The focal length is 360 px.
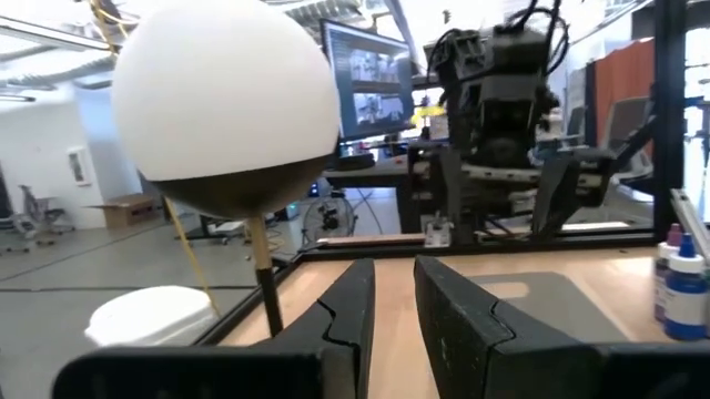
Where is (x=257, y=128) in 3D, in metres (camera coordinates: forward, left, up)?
(0.271, 0.075, 0.057)

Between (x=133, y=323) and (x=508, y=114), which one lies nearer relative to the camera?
(x=508, y=114)

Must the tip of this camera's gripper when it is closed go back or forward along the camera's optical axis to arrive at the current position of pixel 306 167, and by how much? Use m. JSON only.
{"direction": "forward", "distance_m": 0.202}

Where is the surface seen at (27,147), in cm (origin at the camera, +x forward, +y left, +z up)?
(534.4, 496.5, 83.7)

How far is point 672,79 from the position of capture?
583 millimetres

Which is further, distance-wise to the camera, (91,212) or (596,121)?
(91,212)

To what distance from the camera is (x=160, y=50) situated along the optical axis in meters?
0.25

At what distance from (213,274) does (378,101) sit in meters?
2.46

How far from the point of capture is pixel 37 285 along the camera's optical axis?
3.53m

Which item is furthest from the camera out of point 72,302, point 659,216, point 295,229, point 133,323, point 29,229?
point 29,229

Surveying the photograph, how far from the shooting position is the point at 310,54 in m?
0.30

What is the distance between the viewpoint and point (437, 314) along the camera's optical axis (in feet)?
0.28

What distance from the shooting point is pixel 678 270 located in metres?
0.37

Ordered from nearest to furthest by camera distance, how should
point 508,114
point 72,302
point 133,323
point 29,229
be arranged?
point 508,114, point 133,323, point 72,302, point 29,229

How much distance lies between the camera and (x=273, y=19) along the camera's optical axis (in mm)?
280

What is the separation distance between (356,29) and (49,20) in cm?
479.2

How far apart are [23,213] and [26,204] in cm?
13.9

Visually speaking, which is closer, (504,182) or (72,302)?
(504,182)

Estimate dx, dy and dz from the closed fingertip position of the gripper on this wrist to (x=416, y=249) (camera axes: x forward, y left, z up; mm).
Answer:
(641, -112, -78)

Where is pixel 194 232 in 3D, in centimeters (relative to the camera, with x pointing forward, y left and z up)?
(456.4, 207.7, -36.5)

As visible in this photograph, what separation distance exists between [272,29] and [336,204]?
3.26 m

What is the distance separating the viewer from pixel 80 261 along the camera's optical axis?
4.21m

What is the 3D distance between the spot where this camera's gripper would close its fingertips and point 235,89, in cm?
20.8

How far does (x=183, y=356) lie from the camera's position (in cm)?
3.5

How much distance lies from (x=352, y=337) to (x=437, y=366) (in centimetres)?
3.5

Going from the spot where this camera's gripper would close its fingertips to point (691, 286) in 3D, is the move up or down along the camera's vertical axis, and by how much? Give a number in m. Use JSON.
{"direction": "down", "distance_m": 0.066}

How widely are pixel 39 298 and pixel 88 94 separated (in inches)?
135.73
